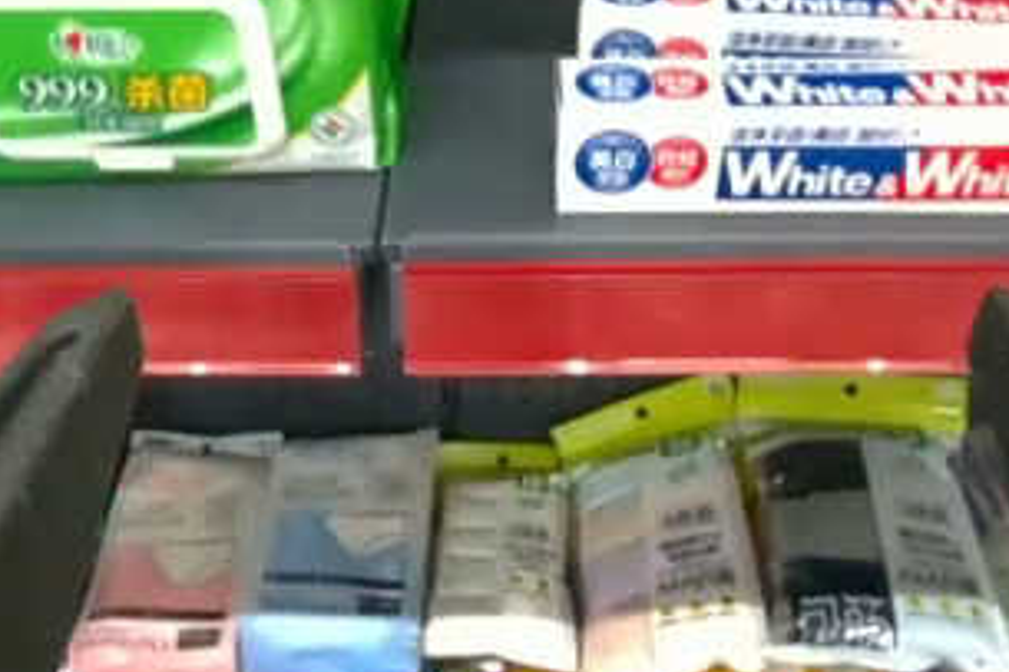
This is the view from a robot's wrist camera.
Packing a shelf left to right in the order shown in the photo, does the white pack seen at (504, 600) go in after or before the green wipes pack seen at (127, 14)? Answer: after
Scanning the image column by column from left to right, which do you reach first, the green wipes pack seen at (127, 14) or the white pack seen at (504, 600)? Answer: the green wipes pack
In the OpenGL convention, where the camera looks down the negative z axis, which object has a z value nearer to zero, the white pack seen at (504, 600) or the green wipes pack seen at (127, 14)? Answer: the green wipes pack
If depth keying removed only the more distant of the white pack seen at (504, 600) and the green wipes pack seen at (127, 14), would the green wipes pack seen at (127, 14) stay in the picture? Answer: yes
